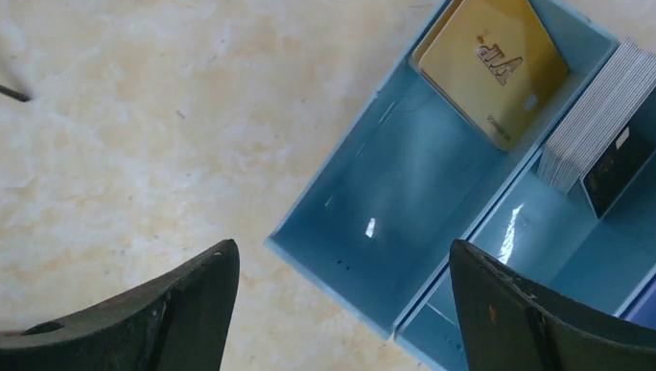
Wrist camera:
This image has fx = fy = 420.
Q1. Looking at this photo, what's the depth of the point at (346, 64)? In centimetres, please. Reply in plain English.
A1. From where the picture was taken, the point at (346, 64) is about 26.2 cm away.

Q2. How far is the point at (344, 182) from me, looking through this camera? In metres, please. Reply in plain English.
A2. The camera is separated from the point at (344, 182) by 0.263 m.

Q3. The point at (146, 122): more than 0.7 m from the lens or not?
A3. no

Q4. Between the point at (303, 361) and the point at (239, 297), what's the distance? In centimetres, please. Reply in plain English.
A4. The vector from the point at (303, 361) to the point at (239, 297) has a length of 6.1 cm.

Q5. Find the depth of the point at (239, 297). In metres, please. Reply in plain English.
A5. The distance from the camera to the point at (239, 297) is 0.285 m.

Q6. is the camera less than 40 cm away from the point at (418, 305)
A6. yes

